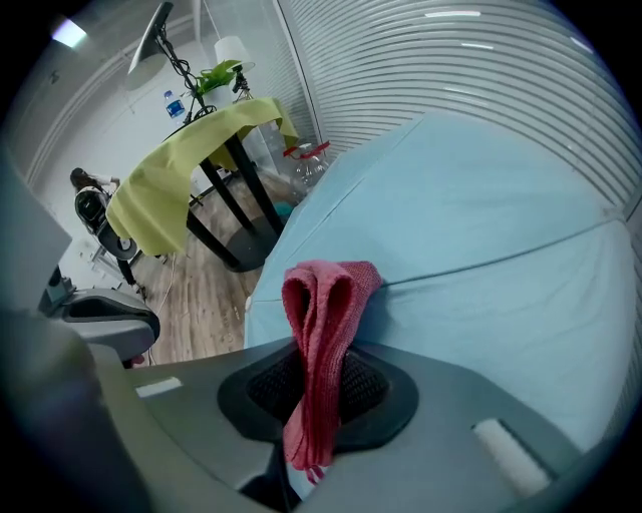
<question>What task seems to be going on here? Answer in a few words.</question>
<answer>Moving a folded red cloth</answer>
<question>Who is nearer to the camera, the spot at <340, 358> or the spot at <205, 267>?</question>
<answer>The spot at <340, 358>, by the look of it.</answer>
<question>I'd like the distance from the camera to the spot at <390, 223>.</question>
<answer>12.5 cm from the camera.</answer>
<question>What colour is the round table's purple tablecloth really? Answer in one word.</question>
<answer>Green</answer>
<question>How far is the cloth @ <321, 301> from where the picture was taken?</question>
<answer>It's about 7.6 cm away.</answer>
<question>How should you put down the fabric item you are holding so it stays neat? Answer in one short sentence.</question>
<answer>Lower it gently onto a flat surface and release it slowly so it stays folded.</answer>
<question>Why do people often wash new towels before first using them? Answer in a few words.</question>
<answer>To remove residue and improve absorbency</answer>
